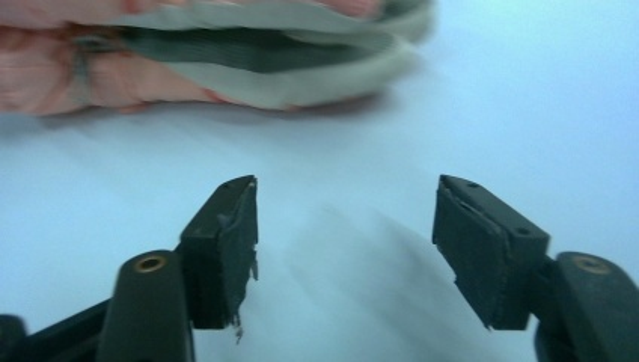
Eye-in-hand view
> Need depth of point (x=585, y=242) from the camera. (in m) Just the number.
0.128
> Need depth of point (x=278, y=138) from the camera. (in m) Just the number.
0.158
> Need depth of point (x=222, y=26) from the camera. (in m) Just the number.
0.136
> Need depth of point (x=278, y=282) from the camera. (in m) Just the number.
0.124
